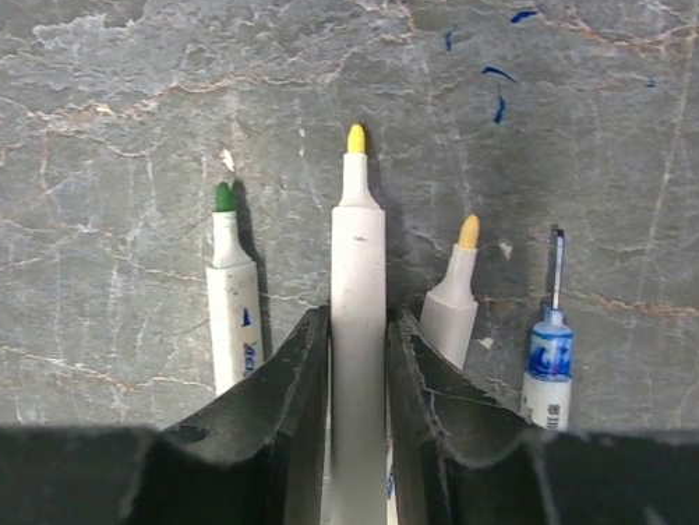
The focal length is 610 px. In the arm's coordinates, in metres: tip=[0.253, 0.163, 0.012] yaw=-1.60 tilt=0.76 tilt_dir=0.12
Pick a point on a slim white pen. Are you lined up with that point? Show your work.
Slim white pen: at (235, 312)
Going straight down, the gripper lands at: (358, 319)
Offset right in the picture ≈ -0.031 m
Offset up in the picture ≈ 0.002 m
Picture right, in the arm's axes = (cos(yaw), sin(yaw)) = (cos(-1.60), sin(-1.60)) = (-0.029, -1.000)
Picture up, in the arm's axes = (-sin(yaw), cos(yaw)) = (1.000, -0.029)
Move = offset right × picture right + offset up × picture up = -0.031 × (-0.029, -1.000) + 0.002 × (1.000, -0.029) = (0.003, 0.031) m
Target = tip + move = (0.253, 0.163) + (0.003, 0.031) = (0.256, 0.194) m
Distance to move = √(0.003² + 0.031²) = 0.031 m
Lined up (within 0.02 m)? 0.031 ≥ 0.02, so no
